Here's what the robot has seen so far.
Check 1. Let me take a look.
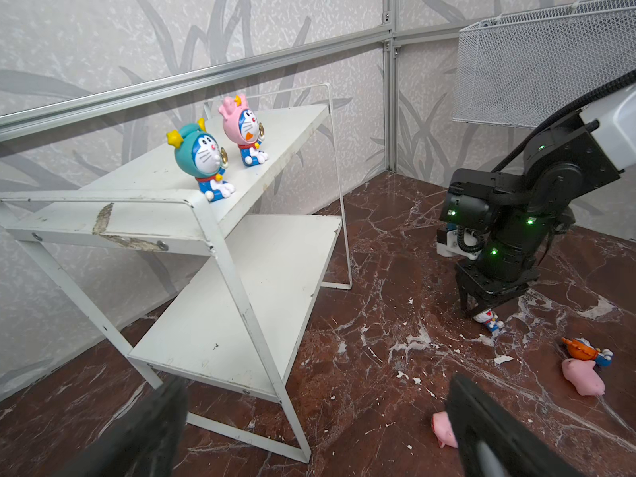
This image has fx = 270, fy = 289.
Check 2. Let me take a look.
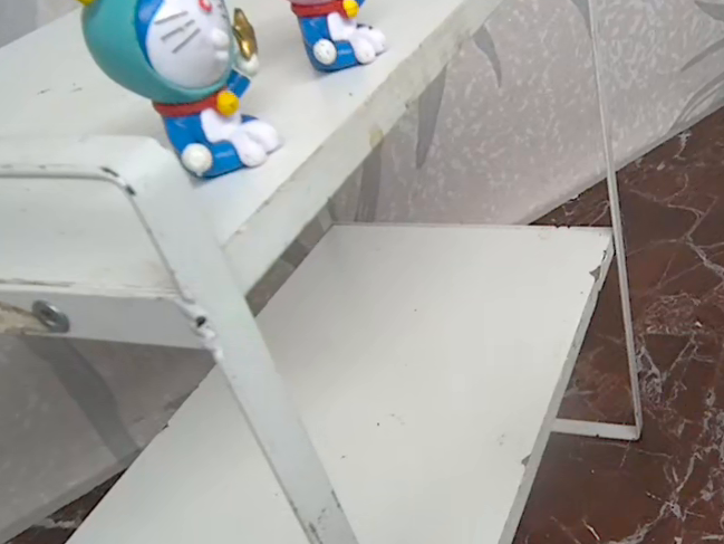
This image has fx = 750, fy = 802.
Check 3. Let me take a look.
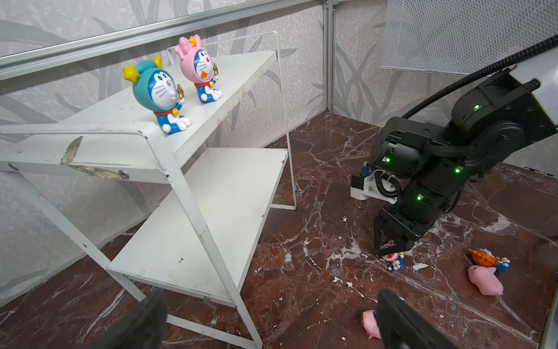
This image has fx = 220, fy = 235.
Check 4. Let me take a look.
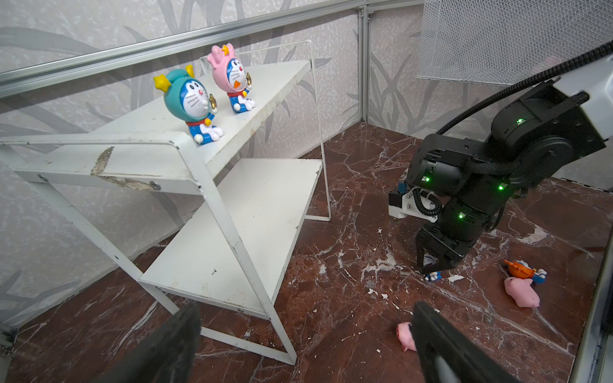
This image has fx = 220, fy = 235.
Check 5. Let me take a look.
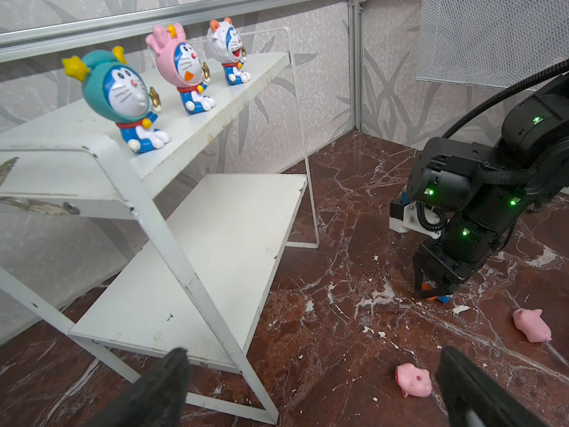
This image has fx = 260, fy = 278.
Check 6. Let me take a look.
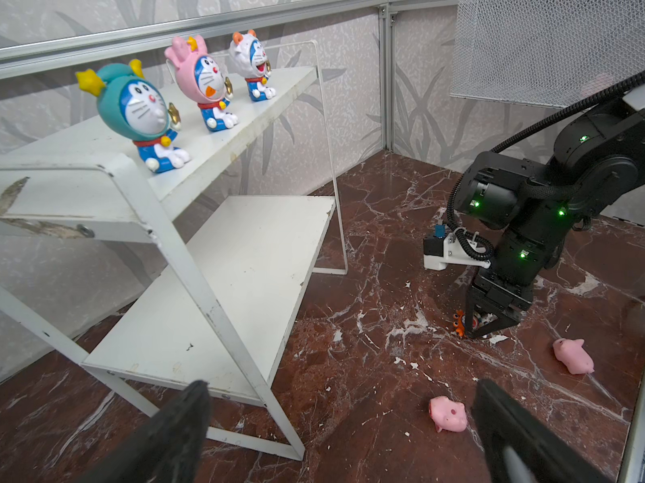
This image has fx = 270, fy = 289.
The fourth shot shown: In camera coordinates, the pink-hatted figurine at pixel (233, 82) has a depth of 187 millimetres.
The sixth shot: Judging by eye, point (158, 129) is 144 millimetres from the camera.
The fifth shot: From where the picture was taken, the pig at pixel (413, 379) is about 304 millimetres away.
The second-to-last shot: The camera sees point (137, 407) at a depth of 74 millimetres.
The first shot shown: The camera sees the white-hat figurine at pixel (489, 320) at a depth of 437 millimetres.
